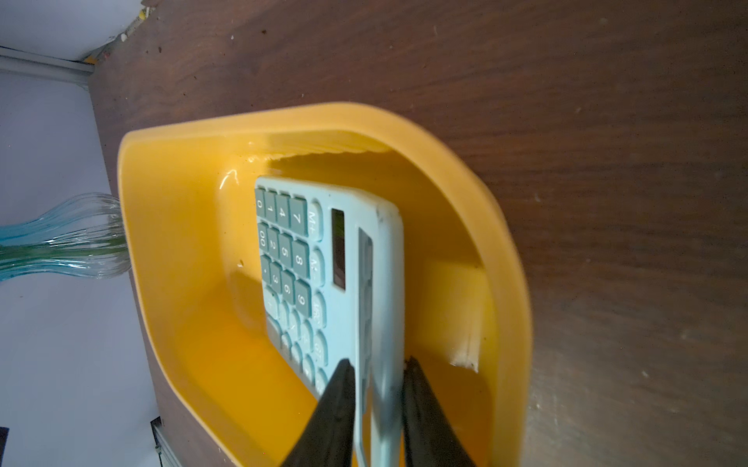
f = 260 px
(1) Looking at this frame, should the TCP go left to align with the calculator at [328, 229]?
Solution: yep
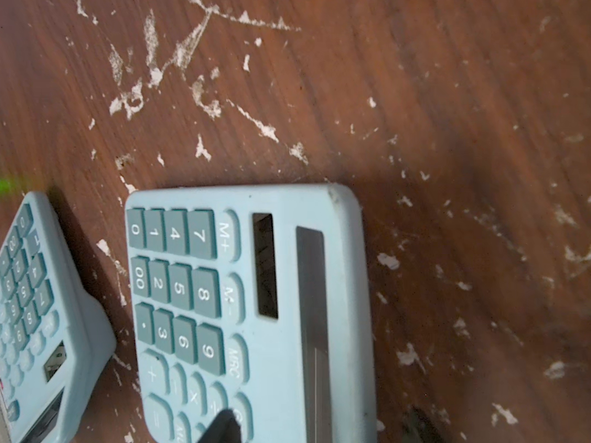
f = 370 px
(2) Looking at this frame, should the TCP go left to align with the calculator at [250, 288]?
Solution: yep
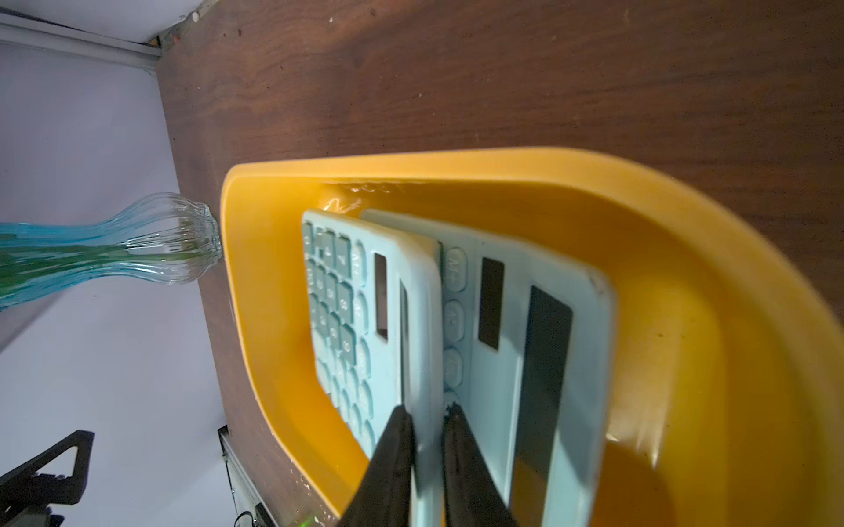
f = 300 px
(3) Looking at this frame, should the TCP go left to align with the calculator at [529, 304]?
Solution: nope
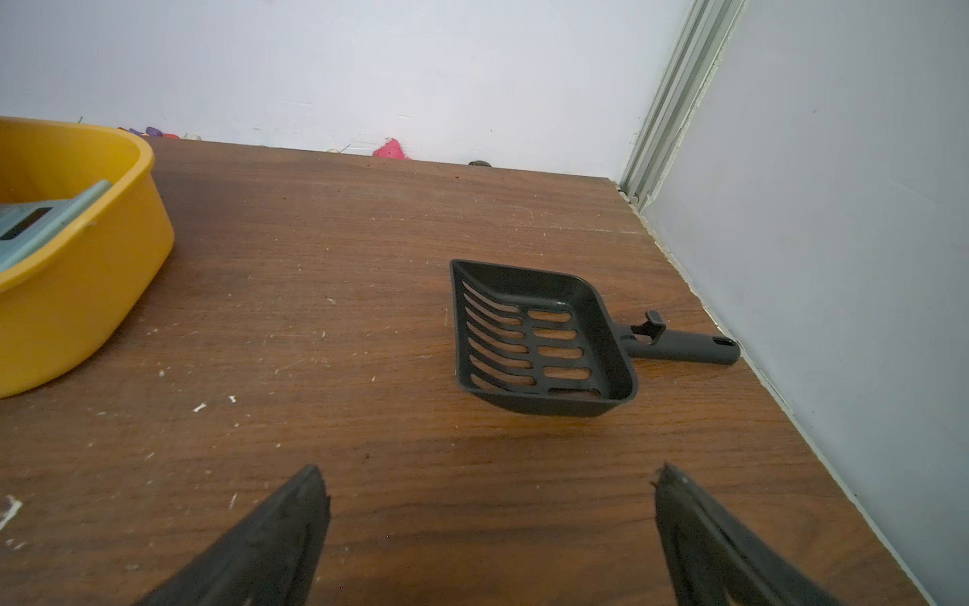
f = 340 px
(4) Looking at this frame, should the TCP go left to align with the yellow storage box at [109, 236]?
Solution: yep
